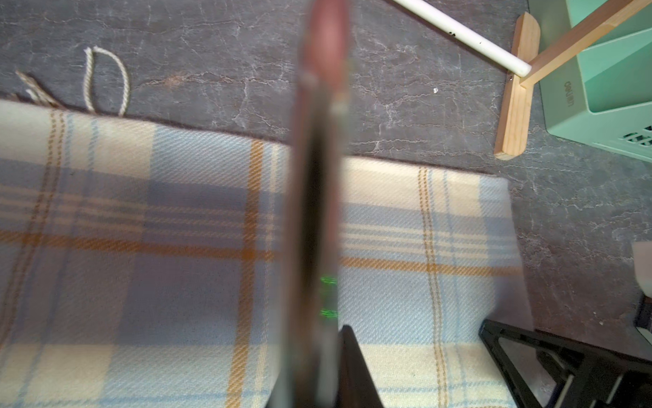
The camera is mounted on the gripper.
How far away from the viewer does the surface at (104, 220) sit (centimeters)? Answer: approx. 16.0 cm
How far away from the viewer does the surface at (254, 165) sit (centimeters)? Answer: approx. 19.1 cm
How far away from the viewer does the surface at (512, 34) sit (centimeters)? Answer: approx. 33.6 cm
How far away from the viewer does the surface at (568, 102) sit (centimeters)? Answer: approx. 28.6 cm
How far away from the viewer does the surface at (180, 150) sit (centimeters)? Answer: approx. 17.9 cm
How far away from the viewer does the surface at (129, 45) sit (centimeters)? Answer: approx. 21.2 cm
